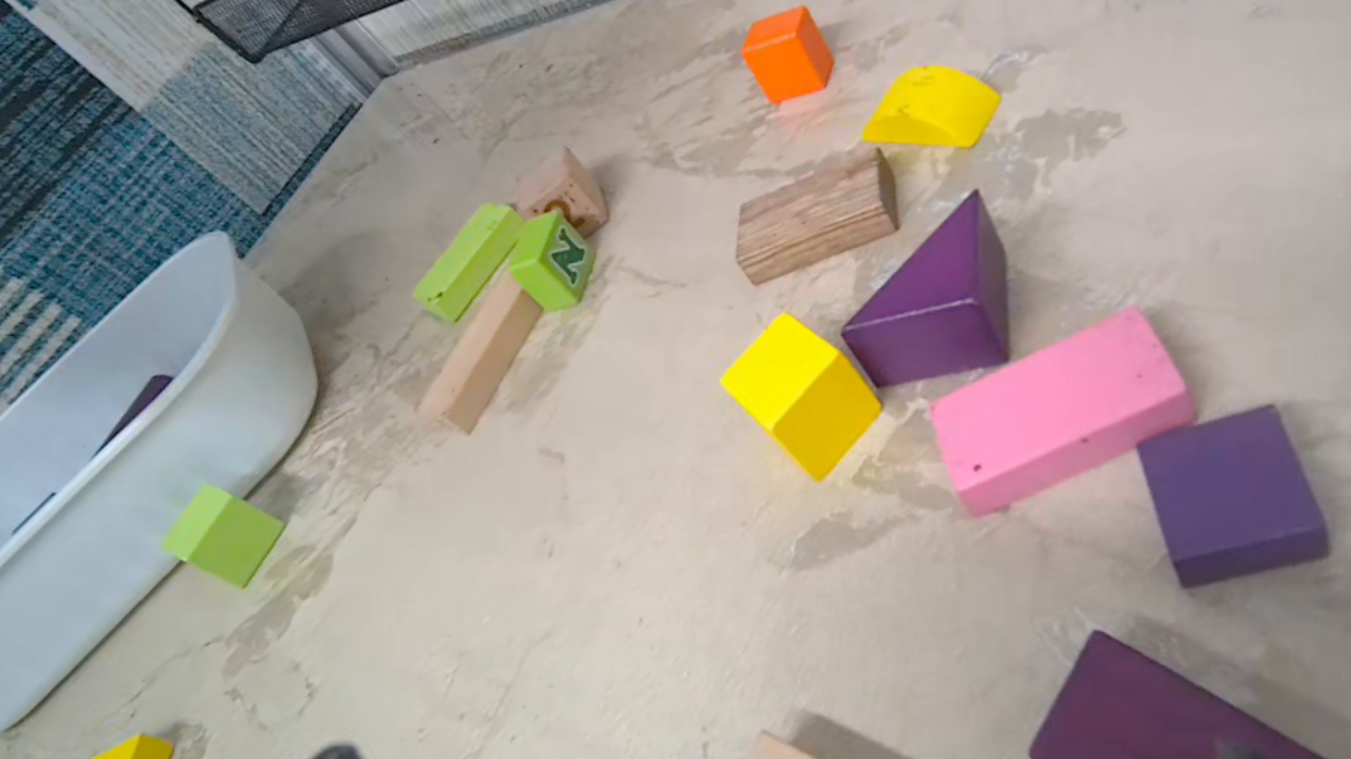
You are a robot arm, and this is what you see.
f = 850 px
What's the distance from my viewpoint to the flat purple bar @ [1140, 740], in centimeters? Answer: 16.5cm.
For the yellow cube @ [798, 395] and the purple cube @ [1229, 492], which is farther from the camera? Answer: The yellow cube.
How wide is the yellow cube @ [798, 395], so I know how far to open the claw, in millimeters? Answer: 41mm.
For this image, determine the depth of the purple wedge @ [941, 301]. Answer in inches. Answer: 9.3in.
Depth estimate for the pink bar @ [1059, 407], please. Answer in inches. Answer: 8.5in.
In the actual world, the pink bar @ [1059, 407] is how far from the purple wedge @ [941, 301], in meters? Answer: 0.042m.
